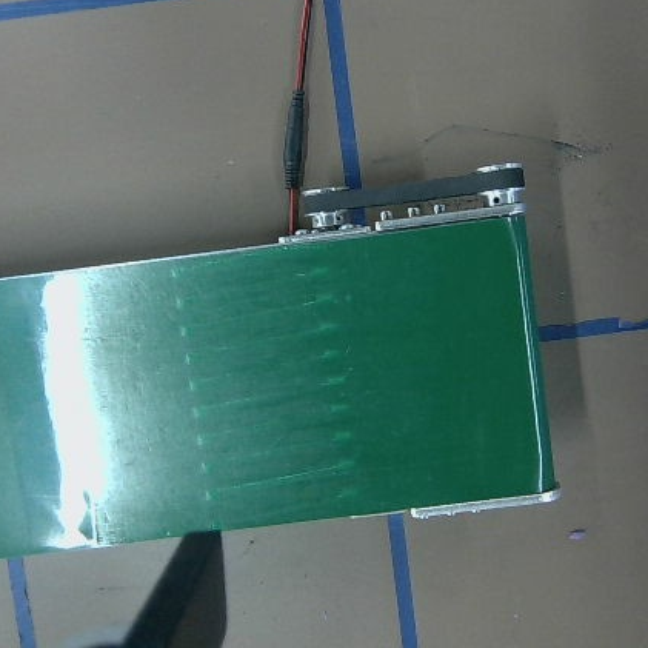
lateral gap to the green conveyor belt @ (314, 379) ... Left 4.9 cm.
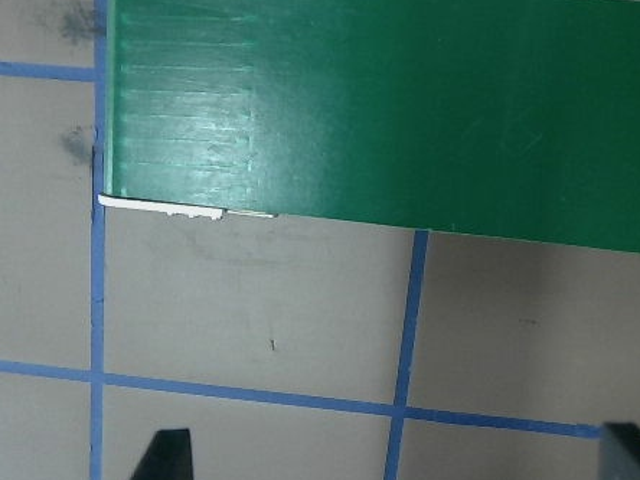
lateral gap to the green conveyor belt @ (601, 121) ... Right 14.4 cm.
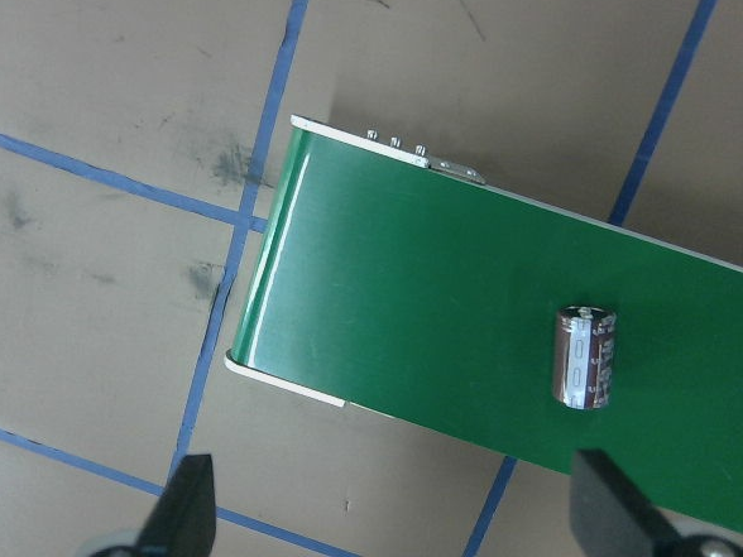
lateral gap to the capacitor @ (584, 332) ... Right 12.1 cm.
